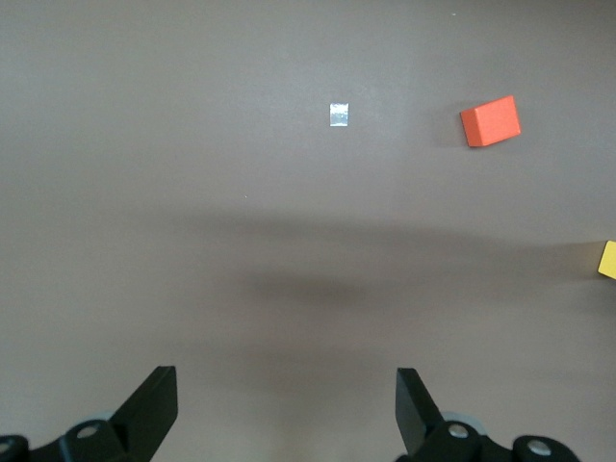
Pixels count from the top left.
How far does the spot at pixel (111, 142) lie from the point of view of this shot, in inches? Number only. 20.4
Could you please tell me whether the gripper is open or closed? The gripper is open, with a wide gap between its two fingers.
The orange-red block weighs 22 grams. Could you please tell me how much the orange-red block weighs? The orange-red block weighs 22 grams.
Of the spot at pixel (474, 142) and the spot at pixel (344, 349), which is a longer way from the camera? spot at pixel (344, 349)
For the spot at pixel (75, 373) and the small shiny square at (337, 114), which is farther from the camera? spot at pixel (75, 373)
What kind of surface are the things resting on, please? A plain, smooth grey surface
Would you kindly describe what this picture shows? Two black gripper fingers reach in from the bottom of the view over a plain grey surface, with an orange-red block at the upper right, a small shiny silver square near the top middle, and part of a yellow object at the right edge.
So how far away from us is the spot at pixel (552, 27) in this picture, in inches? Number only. 18.6
